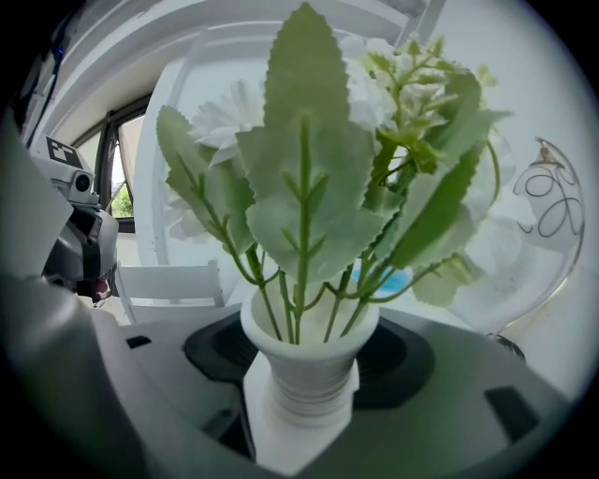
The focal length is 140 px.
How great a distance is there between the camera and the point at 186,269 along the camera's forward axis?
0.321m

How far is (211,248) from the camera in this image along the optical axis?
1.406 feet

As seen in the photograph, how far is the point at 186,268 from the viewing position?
1.052 feet

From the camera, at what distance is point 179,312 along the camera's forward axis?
0.322 m

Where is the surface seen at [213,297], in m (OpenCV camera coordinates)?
(-0.260, 0.183, 0.356)

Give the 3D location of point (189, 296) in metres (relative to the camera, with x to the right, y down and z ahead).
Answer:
(-0.329, 0.176, 0.330)

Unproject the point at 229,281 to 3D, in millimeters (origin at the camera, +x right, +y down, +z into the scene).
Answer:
(-248, 155, 440)

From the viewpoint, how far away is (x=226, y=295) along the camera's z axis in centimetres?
39.3

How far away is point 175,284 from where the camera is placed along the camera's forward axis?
1.021ft

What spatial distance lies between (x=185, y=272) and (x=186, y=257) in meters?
0.140

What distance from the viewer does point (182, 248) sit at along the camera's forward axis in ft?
1.361

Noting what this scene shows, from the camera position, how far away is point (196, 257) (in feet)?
1.404

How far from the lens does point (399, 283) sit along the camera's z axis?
39.6cm
